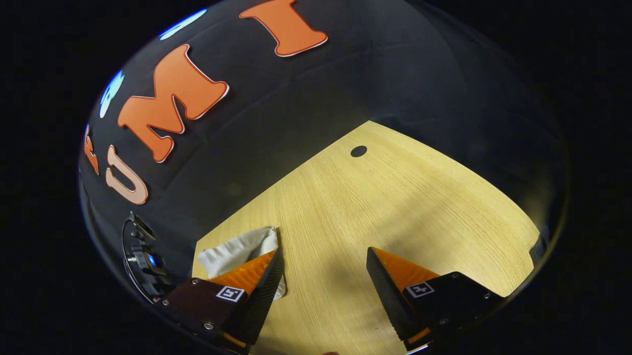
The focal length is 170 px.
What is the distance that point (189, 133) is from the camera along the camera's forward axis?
368 millimetres

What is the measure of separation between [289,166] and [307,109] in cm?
24.2

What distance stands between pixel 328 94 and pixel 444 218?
478mm

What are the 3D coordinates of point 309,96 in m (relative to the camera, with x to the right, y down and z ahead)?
(-0.021, -0.274, 0.438)

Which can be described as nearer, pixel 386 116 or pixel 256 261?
pixel 256 261

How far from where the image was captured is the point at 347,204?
0.371m

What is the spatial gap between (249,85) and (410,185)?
0.492 m

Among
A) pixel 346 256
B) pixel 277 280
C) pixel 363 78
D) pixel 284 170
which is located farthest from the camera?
pixel 284 170

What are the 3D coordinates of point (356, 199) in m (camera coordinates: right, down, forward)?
(0.093, 0.056, 0.369)

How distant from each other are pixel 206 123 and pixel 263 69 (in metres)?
0.234

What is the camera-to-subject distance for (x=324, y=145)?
22.87 inches

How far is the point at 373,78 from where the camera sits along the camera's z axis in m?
0.436

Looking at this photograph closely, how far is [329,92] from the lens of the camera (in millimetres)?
444

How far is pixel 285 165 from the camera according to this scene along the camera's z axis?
1.925 ft

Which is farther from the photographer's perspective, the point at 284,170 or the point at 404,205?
the point at 284,170

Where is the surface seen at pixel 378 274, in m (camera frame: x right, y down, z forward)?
(0.049, 0.087, 0.102)

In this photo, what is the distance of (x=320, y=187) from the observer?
1.524 feet

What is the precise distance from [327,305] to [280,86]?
60.0 cm

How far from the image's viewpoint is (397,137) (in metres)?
0.431

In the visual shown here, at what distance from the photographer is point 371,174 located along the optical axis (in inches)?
15.55

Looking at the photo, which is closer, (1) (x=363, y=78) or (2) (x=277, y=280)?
(2) (x=277, y=280)

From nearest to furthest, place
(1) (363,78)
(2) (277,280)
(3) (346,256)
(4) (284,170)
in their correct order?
(2) (277,280) < (3) (346,256) < (1) (363,78) < (4) (284,170)

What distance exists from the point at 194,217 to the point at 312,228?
0.585 m
